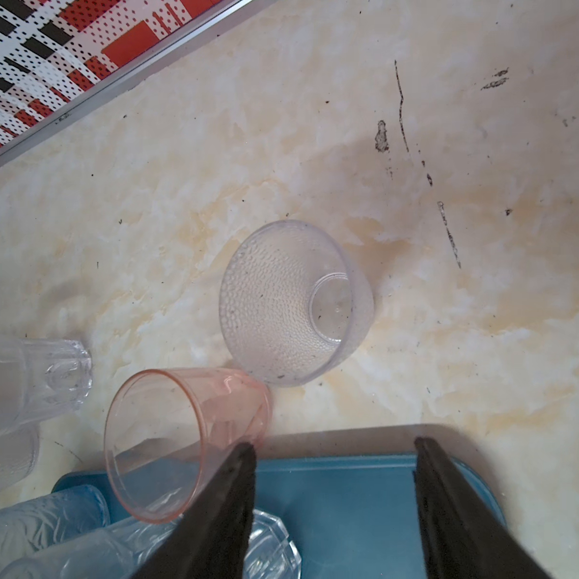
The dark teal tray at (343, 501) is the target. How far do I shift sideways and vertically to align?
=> 7 millimetres right, 120 millimetres down
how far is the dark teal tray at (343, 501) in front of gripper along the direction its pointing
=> 66 millimetres
